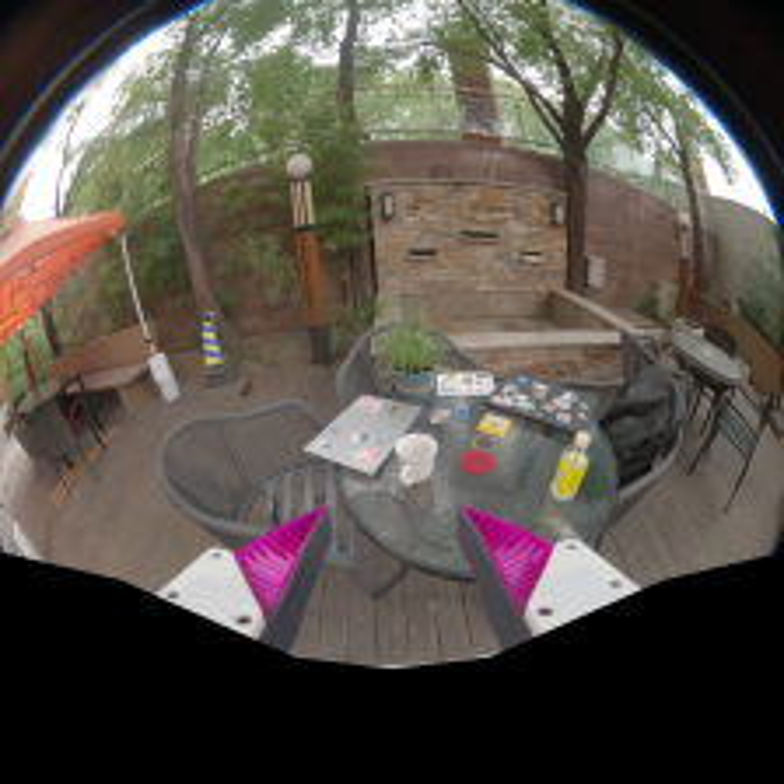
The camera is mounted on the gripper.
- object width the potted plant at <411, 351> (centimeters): 22
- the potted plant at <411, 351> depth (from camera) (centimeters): 94
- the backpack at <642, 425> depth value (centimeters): 75
